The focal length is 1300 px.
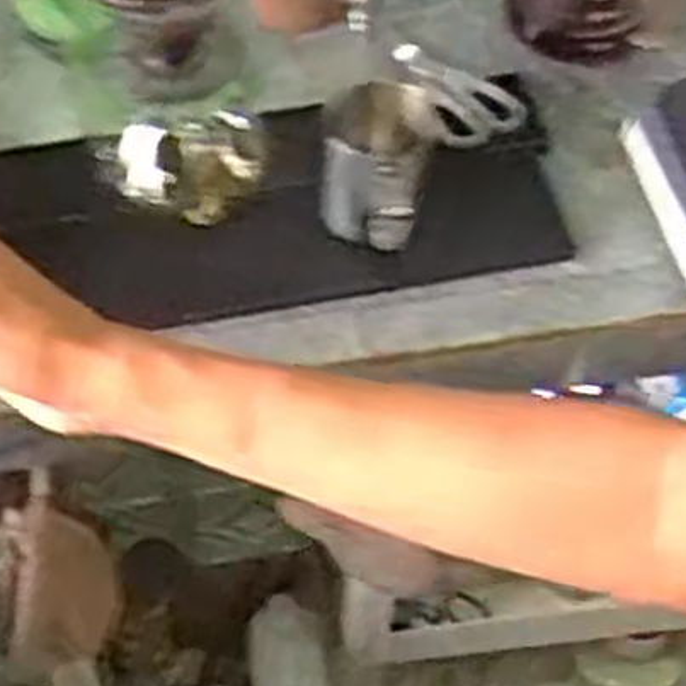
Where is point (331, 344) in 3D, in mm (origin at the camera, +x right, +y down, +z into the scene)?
(-8, 1, 853)

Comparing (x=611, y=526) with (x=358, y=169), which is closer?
(x=611, y=526)

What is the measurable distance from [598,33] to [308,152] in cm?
25.4

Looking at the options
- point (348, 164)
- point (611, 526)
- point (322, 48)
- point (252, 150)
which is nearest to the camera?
point (611, 526)

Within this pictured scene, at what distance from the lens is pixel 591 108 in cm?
99.9

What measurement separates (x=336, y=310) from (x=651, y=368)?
0.776ft

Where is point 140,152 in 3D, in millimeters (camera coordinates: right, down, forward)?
(-144, -135, 917)

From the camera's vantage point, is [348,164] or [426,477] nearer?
[426,477]

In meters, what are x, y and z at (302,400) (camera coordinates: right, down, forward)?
(-0.017, 0.024, 0.542)

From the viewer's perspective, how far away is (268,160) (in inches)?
36.36

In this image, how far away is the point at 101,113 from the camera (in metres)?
0.998

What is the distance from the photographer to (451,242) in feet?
2.941

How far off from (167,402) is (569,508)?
6.80 inches

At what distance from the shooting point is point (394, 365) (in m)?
0.857

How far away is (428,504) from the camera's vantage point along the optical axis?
55.1cm

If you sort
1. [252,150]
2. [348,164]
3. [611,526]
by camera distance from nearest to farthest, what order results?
[611,526]
[348,164]
[252,150]

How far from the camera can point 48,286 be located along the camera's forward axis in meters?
0.542

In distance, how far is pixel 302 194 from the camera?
0.935 meters

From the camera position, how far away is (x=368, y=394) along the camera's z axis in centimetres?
55.7

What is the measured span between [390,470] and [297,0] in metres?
0.594

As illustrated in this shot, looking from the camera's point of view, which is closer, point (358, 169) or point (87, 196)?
point (358, 169)

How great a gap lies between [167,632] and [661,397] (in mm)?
861

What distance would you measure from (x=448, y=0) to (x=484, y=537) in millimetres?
610
